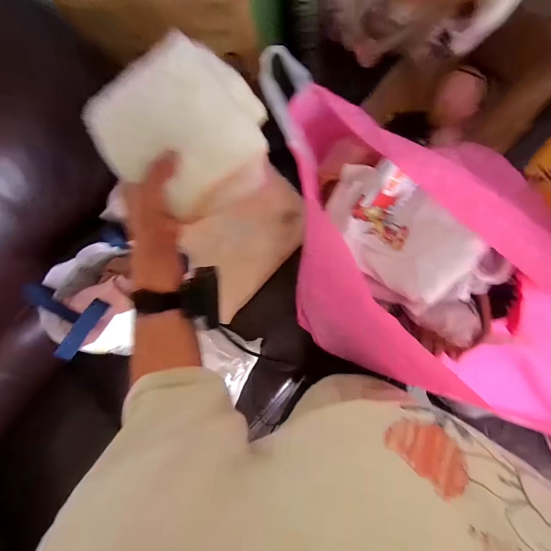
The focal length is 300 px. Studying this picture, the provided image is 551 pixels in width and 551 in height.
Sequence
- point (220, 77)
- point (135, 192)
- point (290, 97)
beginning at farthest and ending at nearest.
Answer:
point (290, 97), point (220, 77), point (135, 192)

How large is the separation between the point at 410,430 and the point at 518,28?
1007mm

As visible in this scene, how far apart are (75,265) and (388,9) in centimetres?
81.5

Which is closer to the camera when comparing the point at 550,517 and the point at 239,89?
the point at 550,517

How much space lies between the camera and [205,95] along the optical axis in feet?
1.152

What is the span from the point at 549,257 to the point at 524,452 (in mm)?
690

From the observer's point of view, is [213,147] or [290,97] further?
[290,97]

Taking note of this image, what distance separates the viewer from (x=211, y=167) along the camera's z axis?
1.221ft

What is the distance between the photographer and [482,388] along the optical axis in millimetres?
425

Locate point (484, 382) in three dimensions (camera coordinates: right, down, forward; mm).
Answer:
(301, 154, 426)

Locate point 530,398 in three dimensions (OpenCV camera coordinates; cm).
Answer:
(31.5, 15.1, 36.5)

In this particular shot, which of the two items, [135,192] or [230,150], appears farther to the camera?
[230,150]

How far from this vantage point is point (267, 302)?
0.706 metres

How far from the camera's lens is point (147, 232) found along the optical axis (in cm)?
33.1

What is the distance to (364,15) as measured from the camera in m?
0.594

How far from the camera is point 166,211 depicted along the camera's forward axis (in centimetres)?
34.0

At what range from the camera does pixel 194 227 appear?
624 millimetres

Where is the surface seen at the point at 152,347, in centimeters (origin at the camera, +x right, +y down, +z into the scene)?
(-13.6, 7.9, 32.6)

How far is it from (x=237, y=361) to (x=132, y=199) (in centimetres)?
48.4

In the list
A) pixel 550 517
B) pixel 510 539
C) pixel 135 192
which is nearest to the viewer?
pixel 510 539

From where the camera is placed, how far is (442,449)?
0.191m

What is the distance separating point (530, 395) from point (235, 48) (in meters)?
0.653

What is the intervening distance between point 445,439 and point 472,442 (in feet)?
0.068
